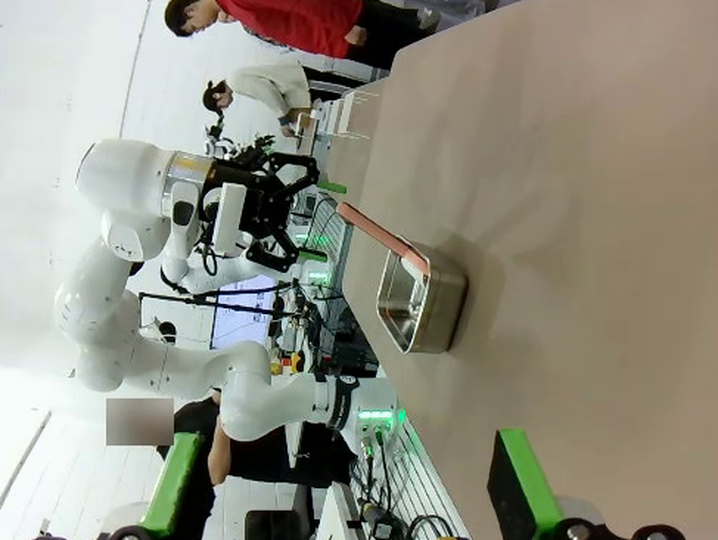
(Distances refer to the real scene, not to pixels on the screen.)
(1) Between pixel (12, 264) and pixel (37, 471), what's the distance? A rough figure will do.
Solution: ~162 cm.
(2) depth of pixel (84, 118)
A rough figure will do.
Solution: ~341 cm.
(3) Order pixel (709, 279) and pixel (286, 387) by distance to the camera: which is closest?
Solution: Pixel (709, 279).
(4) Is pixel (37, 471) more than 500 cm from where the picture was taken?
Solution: No.
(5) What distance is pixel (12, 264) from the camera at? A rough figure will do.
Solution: ~352 cm.
